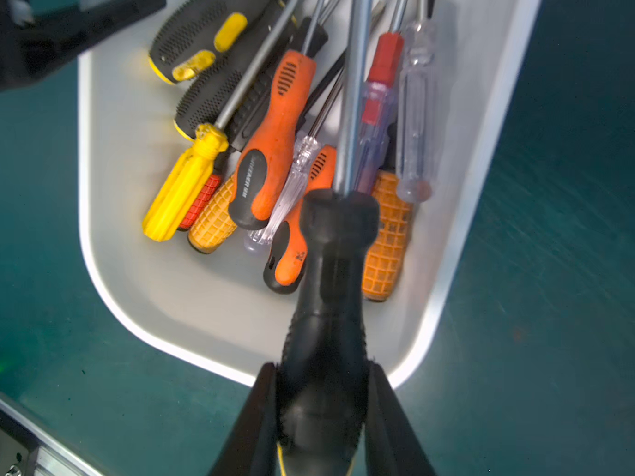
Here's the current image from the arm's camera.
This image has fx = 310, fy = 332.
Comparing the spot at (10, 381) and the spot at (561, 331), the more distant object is the spot at (10, 381).
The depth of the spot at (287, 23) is 14.3 centimeters.
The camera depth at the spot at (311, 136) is 16.3 centimeters.
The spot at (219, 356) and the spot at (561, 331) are 17.9 centimeters apart.
